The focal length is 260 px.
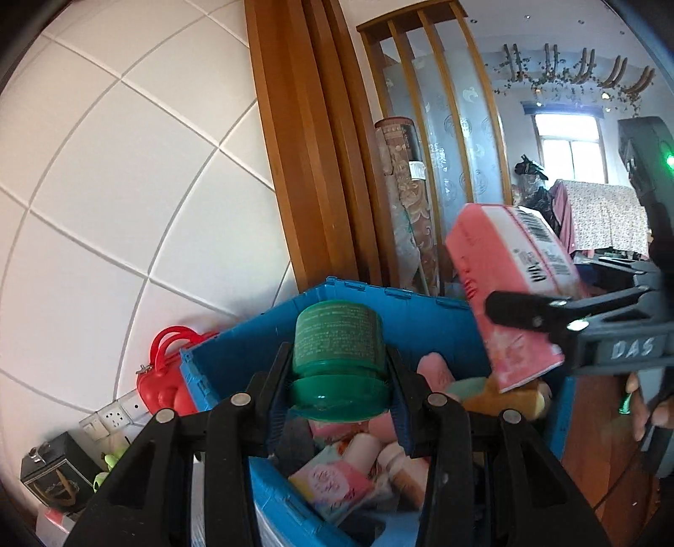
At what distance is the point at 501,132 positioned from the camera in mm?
944

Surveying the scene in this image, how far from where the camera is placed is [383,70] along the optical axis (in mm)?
1165

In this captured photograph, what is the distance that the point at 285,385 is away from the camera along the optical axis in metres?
0.09

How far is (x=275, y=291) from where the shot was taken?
848mm

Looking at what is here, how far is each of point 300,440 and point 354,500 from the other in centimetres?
19.7

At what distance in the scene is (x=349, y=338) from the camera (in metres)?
0.09

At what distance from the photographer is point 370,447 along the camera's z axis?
32.7 centimetres

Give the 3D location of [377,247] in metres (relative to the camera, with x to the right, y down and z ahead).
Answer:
(0.173, -0.154, 1.054)

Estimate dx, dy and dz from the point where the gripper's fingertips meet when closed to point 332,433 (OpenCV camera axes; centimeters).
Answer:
(-0.5, 20.9, 24.3)

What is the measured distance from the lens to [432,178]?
1.27 m

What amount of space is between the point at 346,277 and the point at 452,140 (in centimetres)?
99.6

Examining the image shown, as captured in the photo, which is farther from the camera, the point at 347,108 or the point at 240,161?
the point at 347,108

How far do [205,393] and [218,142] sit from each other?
0.68 m

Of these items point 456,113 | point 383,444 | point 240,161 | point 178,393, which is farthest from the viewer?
point 456,113

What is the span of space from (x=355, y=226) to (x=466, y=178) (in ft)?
2.50

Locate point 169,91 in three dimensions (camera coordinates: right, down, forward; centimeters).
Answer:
(-47.5, -55.2, 46.6)

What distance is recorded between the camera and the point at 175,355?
0.54 metres

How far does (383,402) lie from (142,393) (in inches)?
24.45

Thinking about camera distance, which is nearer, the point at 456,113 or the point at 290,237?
the point at 290,237

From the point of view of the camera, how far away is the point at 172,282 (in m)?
0.59

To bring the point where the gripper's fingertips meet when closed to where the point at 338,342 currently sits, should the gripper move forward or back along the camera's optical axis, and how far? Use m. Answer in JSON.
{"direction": "back", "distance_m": 0.038}

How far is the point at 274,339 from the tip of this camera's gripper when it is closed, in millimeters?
460

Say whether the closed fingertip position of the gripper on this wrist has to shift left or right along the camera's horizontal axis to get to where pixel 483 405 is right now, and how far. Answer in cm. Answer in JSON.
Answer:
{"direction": "right", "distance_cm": 16.5}

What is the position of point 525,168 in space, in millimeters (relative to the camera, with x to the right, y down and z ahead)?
(2599, -1590, 2573)

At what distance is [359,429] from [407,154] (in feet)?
3.79

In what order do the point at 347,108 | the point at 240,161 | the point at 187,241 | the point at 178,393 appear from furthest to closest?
the point at 347,108, the point at 240,161, the point at 187,241, the point at 178,393
